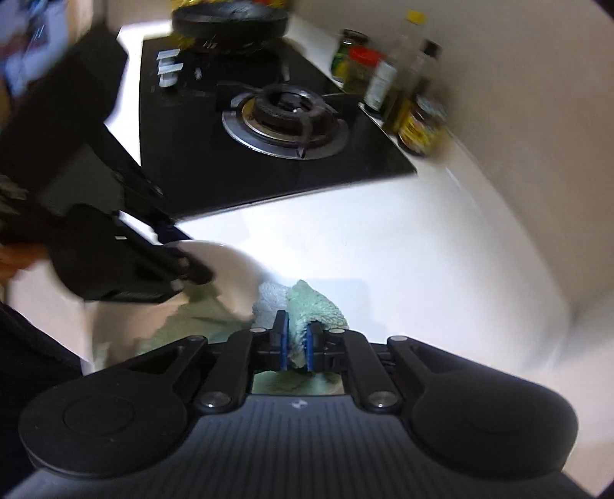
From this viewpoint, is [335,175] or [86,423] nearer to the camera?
[86,423]

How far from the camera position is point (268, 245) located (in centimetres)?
32.5

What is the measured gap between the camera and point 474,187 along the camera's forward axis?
441mm

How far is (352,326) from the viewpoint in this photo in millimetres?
295

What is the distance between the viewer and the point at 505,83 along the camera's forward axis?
0.312m

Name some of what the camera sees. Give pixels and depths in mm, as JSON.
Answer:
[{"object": "cream wall", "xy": [518, 96], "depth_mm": 301}]

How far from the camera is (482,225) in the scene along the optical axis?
16.74 inches

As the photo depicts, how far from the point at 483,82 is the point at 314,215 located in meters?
0.377

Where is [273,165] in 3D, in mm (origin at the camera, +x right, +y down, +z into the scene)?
(-35, -114, 388)

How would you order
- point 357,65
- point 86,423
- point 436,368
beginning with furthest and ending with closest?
point 357,65, point 436,368, point 86,423

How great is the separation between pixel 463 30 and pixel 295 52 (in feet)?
1.485

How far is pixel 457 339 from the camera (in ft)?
1.012

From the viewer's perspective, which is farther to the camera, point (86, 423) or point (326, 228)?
point (326, 228)

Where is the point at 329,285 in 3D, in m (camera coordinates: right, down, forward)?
(0.033, 0.042, 0.315)

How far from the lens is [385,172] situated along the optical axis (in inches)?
17.02

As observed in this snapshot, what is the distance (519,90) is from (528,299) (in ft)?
1.128

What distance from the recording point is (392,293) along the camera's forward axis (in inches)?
12.80

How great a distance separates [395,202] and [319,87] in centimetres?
32.1
